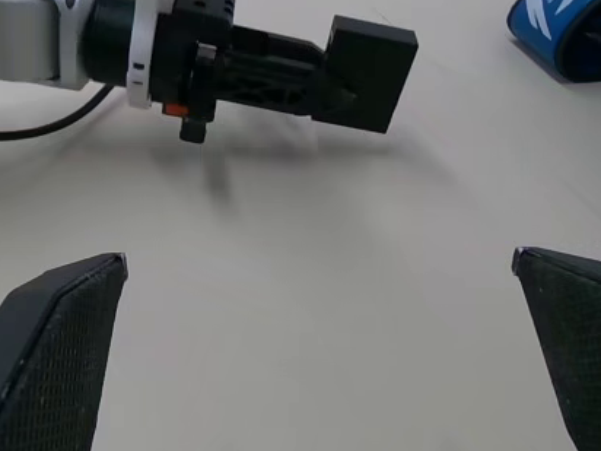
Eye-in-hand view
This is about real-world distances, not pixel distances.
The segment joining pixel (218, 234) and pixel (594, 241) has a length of 19.0 centimetres.
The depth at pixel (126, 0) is 27.6 centimetres.
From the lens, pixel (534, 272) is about 10.0 centimetres away.
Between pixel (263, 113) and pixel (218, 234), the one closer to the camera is pixel (218, 234).
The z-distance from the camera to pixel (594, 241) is 30.0 centimetres.
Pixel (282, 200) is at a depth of 30.2 centimetres.
